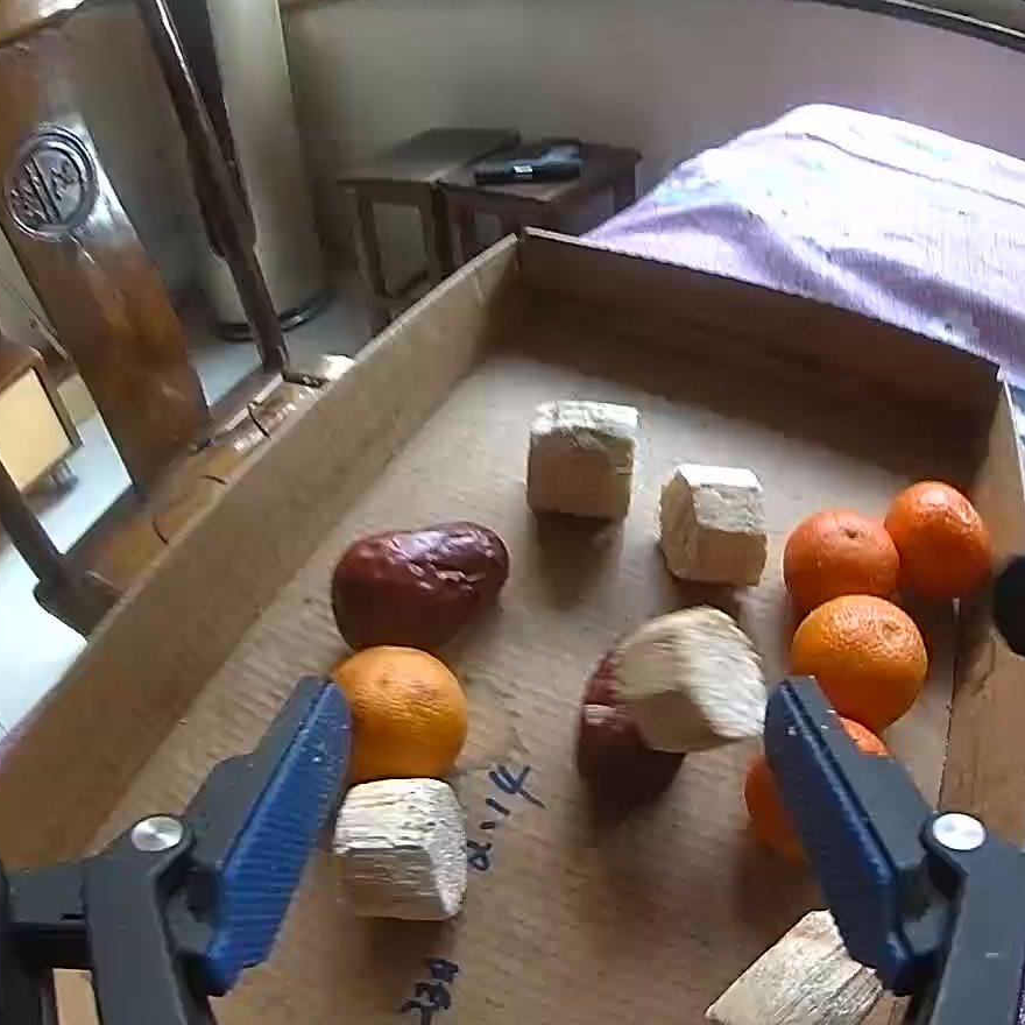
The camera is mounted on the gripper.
<question>If motion from the chunk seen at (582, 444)'s position to the pale block seen at (790, 1012)'s position continued one more equal step, would it end up to the left or right of the pale block seen at (790, 1012)? Format: JSON</question>
<answer>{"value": "right"}</answer>
<question>Someone says the pale block seen at (790, 1012) is farther from the camera than the orange seen at (939, 534). Are they right? Format: JSON</question>
<answer>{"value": "no"}</answer>
<question>If y coordinates were measured upward from the bottom edge of the photo, which of the pale block seen at (790, 1012) or the orange seen at (939, 534) would have the larger y? Format: JSON</question>
<answer>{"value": "the orange"}</answer>
<question>Which side should I shove the pale block seen at (790, 1012) from, right or left, so it slides out of the frame across the closer side edge? Format: JSON</question>
<answer>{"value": "left"}</answer>
<question>Trading the positions of the chunk and the orange seen at (939, 534), which of them, the chunk or the orange seen at (939, 534), moves to the left? Format: JSON</question>
<answer>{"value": "the orange"}</answer>
<question>In a depth visualization where nearer surfaces are drawn brighter, which would appear brighter, the pale block seen at (790, 1012) or the chunk? Format: JSON</question>
<answer>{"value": "the pale block"}</answer>
